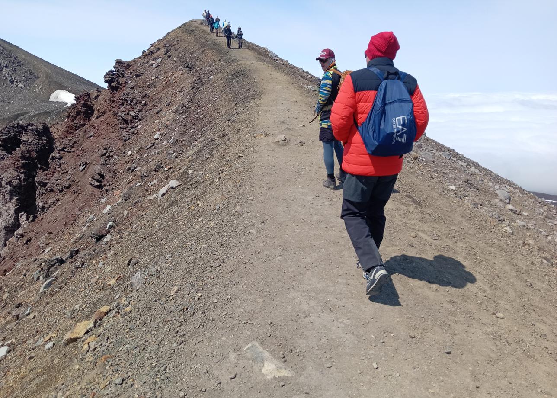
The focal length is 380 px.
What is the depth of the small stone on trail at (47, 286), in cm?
669.9
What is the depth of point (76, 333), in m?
4.156
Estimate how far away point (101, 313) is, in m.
4.344
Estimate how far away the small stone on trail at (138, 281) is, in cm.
471.9
